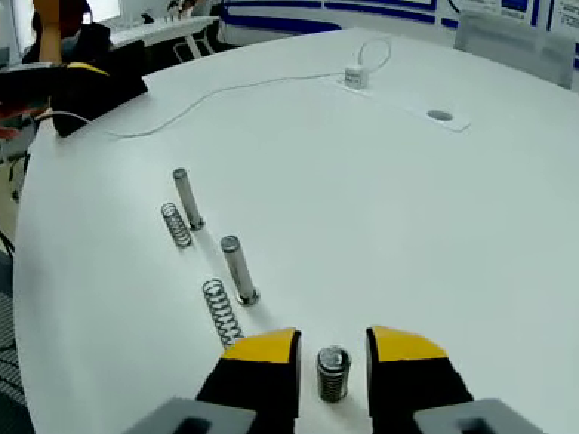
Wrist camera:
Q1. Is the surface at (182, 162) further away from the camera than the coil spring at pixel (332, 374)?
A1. yes

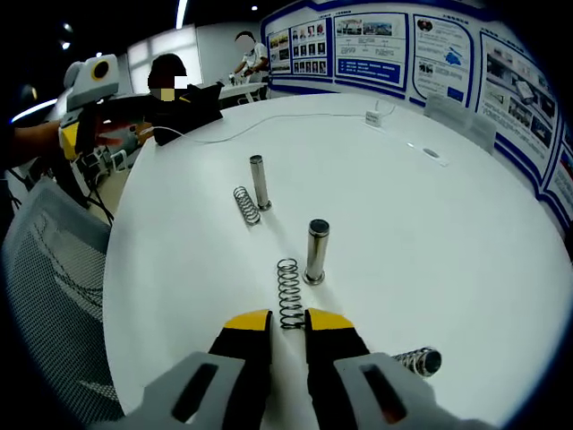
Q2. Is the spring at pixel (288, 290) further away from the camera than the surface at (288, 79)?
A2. no

